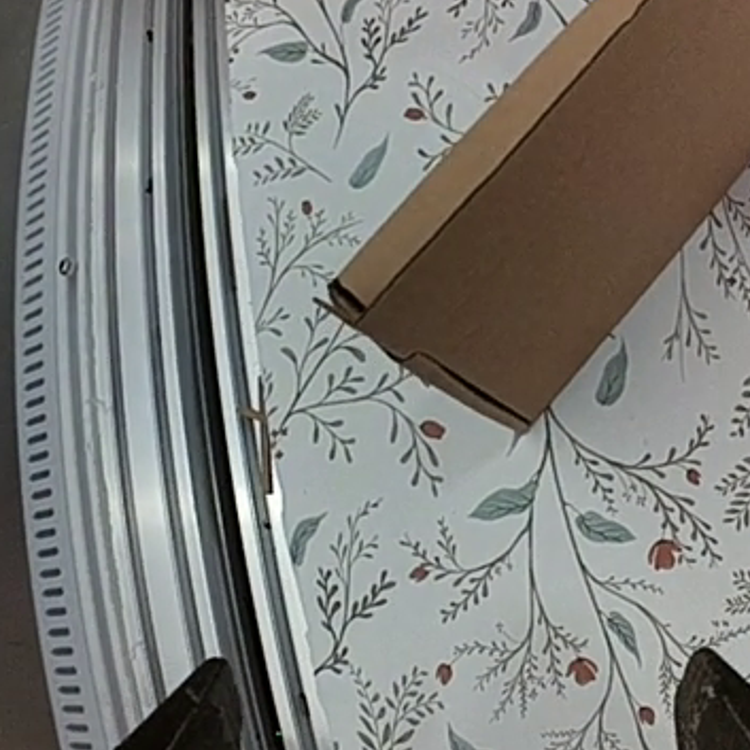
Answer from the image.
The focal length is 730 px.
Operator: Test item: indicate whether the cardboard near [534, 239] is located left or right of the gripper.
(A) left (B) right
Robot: B
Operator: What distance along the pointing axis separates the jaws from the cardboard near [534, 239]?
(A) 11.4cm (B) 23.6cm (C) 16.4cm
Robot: A
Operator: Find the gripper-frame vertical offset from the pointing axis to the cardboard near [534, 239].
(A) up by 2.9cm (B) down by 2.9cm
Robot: A
